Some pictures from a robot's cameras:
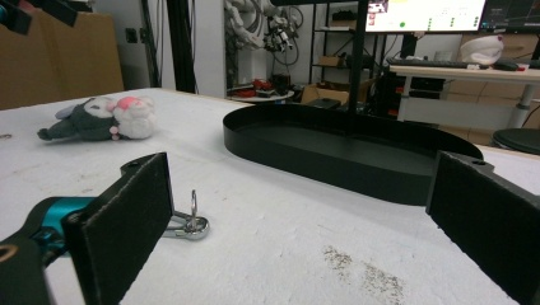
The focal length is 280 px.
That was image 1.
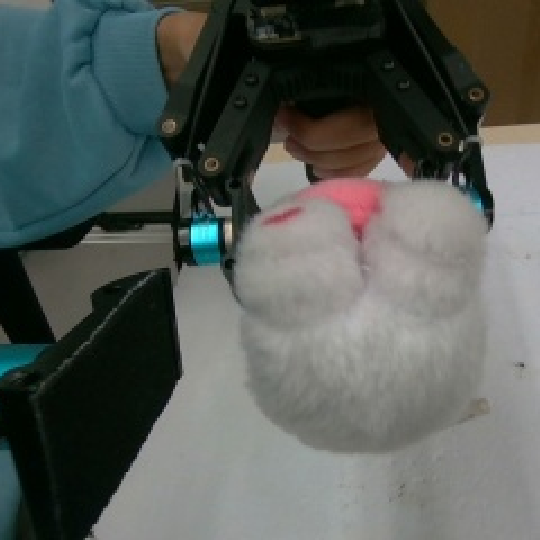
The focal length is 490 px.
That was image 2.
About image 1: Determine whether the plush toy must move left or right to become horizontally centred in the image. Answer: right
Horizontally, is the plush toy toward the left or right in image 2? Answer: right
